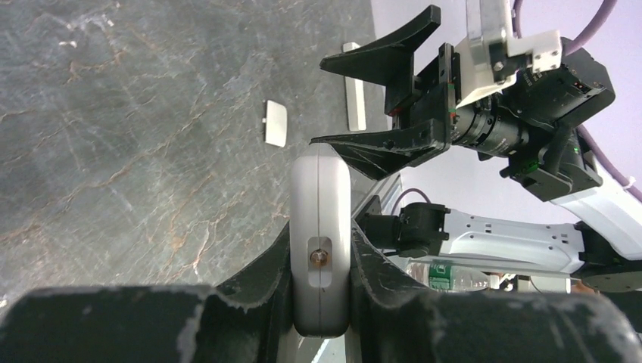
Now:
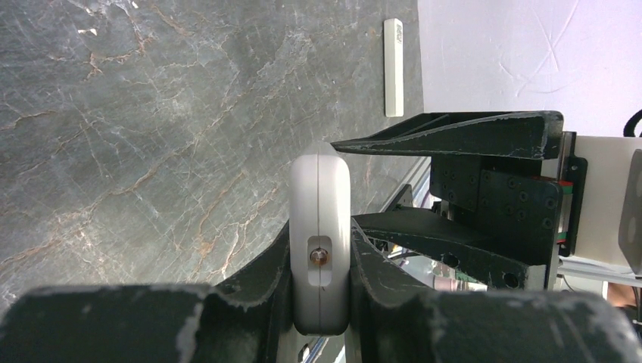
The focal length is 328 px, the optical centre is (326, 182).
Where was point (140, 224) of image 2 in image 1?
[114, 215]
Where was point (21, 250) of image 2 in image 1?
[3, 232]
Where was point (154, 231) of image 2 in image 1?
[127, 223]
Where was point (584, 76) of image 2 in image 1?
hidden
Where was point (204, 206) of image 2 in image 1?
[175, 203]
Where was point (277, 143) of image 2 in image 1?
[244, 149]
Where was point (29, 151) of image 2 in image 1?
[13, 144]
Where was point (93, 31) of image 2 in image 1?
[73, 43]
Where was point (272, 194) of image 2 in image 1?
[241, 196]
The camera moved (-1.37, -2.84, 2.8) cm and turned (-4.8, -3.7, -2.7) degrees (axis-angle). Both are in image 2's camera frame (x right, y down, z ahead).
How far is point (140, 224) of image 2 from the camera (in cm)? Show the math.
Same point in image 1: (114, 215)
Lens distortion: small
Without the rotation = (114, 215) rotated by (4.8, 3.7, 2.7) degrees = (143, 178)
Parallax in y = 178 - 224 = -46 px
Pixels from centre = 178 - 182 = -4 px
Depth = (focal length * move down - pixels from centre * move ahead) / parallax = (328 * (-2.84) - (-4) * 2.8) / (-46) = (-931.52 - (-11.2)) / (-46) = -920.32 / (-46) = 20.0 cm
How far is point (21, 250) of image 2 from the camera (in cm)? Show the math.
Same point in image 1: (3, 232)
Lens distortion: small
Without the rotation = (3, 232) rotated by (4.8, 3.7, 2.7) degrees = (43, 188)
Parallax in y = 188 - 250 = -62 px
Pixels from centre = 188 - 182 = 6 px
Depth = (focal length * move down - pixels from centre * move ahead) / parallax = (328 * (-2.84) - 6 * 2.8) / (-62) = (-931.52 - 16.8) / (-62) = -948.32 / (-62) = 15.3 cm
